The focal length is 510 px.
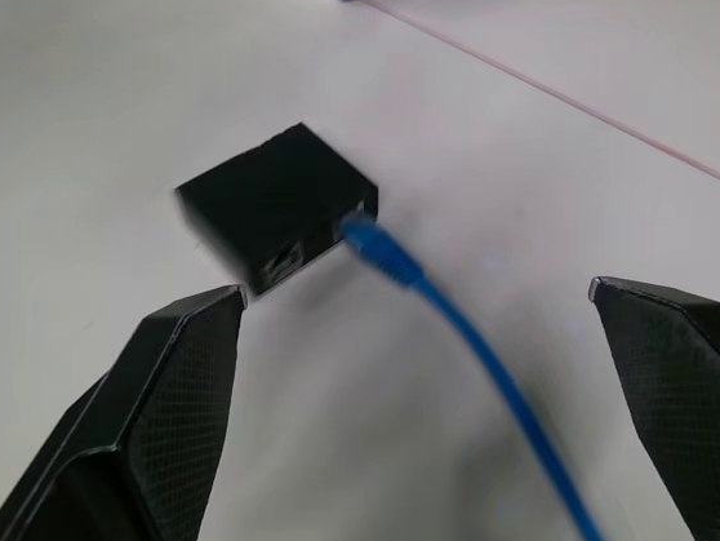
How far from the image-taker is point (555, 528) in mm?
127

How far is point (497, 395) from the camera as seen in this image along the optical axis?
14.5 centimetres

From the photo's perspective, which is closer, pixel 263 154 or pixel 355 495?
pixel 355 495

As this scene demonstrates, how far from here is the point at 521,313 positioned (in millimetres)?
158

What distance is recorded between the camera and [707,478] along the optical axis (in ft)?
0.22

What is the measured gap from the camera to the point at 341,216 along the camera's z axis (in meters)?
0.16

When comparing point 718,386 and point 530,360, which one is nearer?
point 718,386

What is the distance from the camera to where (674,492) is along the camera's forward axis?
7.6 cm

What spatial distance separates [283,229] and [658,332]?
0.10 metres

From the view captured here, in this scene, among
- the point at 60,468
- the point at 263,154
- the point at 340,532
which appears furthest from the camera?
the point at 263,154

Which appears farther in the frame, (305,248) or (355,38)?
(355,38)

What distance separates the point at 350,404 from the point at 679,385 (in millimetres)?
88

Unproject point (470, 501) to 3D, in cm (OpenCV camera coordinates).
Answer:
(2.9, 6.1, 13.3)

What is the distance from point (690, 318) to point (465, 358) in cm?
8.3

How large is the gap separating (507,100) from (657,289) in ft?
0.54

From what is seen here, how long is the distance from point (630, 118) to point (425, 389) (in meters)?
0.17

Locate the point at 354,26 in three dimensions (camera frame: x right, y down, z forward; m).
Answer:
(-0.003, -0.123, 0.258)

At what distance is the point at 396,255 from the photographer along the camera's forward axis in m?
0.16

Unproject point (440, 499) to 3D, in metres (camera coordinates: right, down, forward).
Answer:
(0.021, 0.060, 0.133)

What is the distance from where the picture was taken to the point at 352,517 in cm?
12.8

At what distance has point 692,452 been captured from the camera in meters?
0.07

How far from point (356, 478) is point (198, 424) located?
0.227 ft

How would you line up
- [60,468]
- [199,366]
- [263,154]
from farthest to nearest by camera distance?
[263,154] → [199,366] → [60,468]
